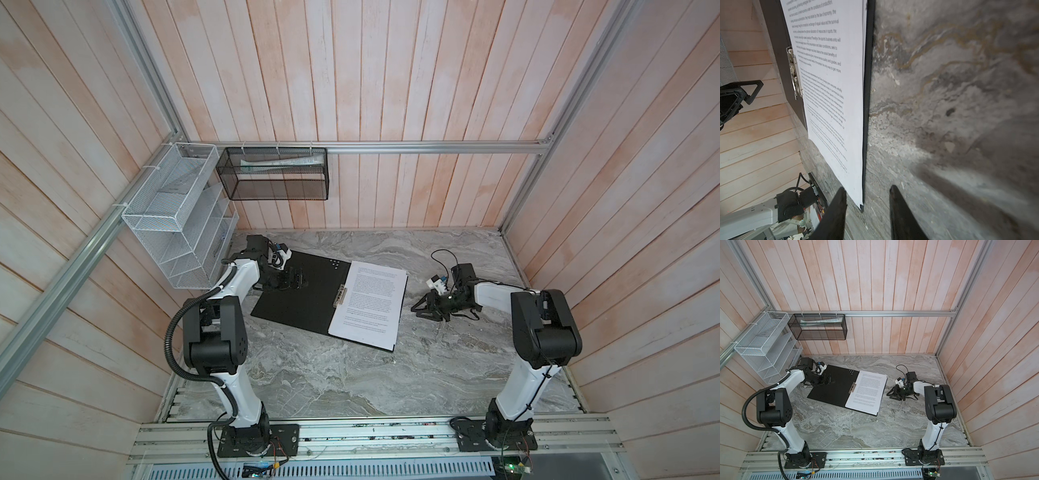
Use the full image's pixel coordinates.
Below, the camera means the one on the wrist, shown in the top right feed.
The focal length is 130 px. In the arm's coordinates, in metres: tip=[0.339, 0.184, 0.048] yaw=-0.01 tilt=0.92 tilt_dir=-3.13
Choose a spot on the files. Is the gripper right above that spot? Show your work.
Files: at (827, 93)
Going straight down, the gripper lands at: (896, 168)
Offset right in the image ≈ -0.118 m
Offset up in the image ≈ 0.032 m
Image right, in the arm's axes = (cos(yaw), sin(yaw)) = (cos(-0.01), sin(-0.01)) = (1.000, -0.010)
Image up, in the arm's axes = (-sin(yaw), cos(yaw)) = (0.010, 1.000)
Move = offset right × image right + offset up × image up = -0.118 × (1.000, -0.010) + 0.032 × (0.010, 1.000) = (-0.118, 0.033) m
New position = tip + move = (0.339, 0.184) + (-0.118, 0.033) = (0.221, 0.217) m
Length of the move = √((-0.118)² + 0.033²) = 0.123 m
Lined up (within 0.02 m)? 0.123 ≥ 0.02, so no
